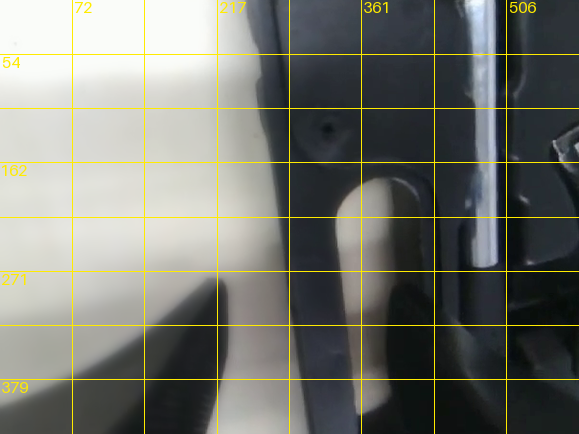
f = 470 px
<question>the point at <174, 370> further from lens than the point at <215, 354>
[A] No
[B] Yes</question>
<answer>A</answer>
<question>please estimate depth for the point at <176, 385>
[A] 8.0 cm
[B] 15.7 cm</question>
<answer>A</answer>
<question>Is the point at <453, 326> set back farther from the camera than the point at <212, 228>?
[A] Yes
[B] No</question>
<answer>B</answer>
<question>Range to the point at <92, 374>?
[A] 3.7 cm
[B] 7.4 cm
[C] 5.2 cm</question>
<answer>B</answer>
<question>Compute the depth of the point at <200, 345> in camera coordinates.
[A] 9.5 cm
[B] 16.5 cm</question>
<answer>A</answer>
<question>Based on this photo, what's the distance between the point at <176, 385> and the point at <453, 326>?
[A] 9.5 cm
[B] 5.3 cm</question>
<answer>B</answer>
